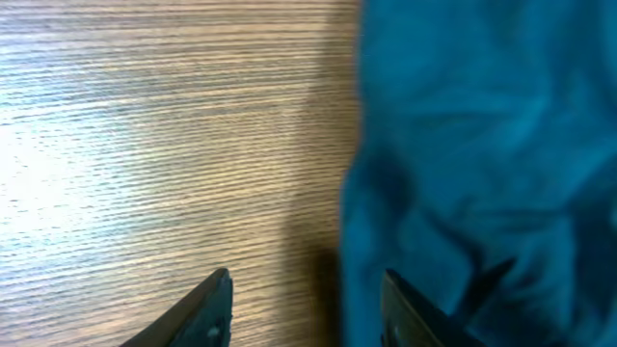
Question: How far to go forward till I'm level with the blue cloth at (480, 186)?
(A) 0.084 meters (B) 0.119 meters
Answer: (A) 0.084 meters

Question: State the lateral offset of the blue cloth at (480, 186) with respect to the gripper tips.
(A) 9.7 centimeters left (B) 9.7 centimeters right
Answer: (B) 9.7 centimeters right

